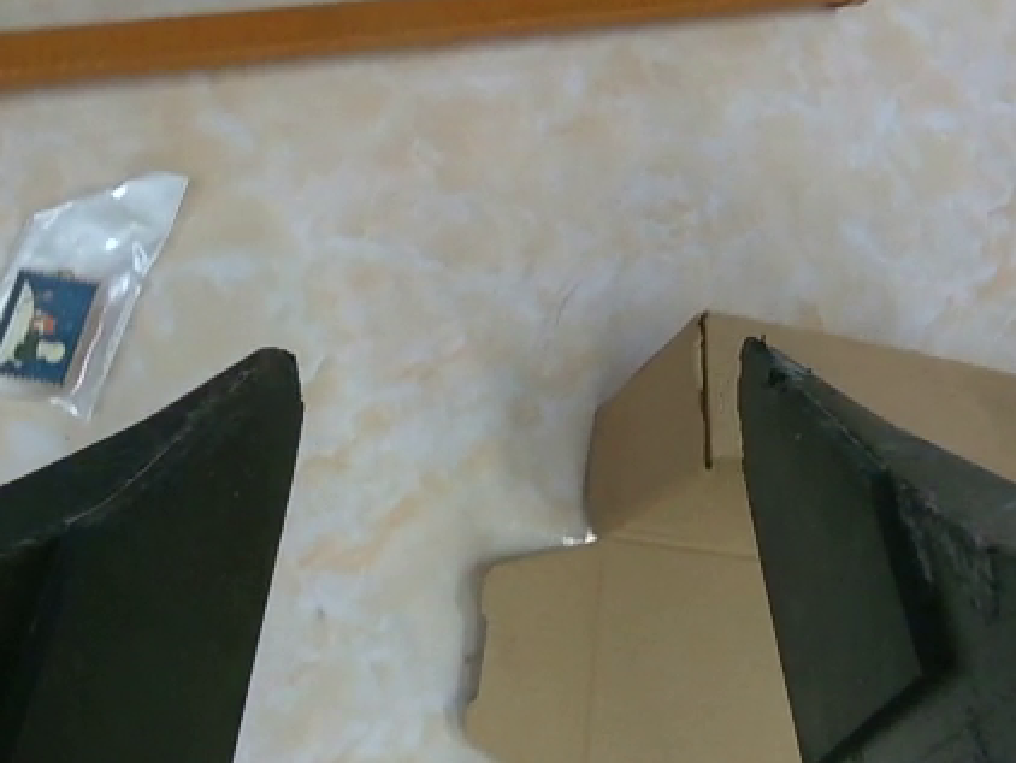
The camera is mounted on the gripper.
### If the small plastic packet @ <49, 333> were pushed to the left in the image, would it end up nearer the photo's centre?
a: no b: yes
a

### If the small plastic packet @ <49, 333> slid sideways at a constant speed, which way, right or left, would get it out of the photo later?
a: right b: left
a

